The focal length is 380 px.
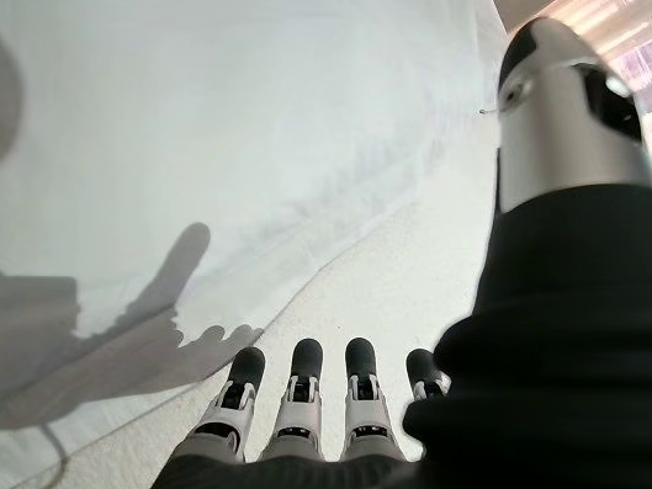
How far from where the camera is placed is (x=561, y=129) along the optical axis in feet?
0.202

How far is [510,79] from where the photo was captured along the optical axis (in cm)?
7.5

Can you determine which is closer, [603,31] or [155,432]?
[155,432]

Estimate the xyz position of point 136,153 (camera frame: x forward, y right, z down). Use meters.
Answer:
(0.242, -0.118, -0.056)

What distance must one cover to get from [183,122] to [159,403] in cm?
18.7

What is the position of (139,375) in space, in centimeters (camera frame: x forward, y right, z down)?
(24.8, -12.3, 8.7)

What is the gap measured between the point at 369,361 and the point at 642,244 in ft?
0.380

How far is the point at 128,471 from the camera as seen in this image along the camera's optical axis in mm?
231

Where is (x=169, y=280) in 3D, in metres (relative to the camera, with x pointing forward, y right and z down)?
(0.251, -0.103, 0.025)

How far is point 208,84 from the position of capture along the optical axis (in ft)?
0.910

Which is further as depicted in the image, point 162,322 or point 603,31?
point 603,31

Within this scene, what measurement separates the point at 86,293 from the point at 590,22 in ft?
7.295

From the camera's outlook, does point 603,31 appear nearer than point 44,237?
No

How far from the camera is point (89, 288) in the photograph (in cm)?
24.1

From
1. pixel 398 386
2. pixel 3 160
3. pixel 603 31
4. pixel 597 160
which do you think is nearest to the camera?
pixel 597 160

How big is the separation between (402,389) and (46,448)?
25.1cm

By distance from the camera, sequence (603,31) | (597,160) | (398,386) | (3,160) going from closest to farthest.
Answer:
(597,160) → (3,160) → (398,386) → (603,31)

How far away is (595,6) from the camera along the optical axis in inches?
66.42

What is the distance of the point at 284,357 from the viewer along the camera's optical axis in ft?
0.873

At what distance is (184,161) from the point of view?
25.3 centimetres

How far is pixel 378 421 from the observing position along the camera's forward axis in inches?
4.60

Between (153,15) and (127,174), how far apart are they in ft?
0.405

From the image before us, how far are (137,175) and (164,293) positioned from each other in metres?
0.077
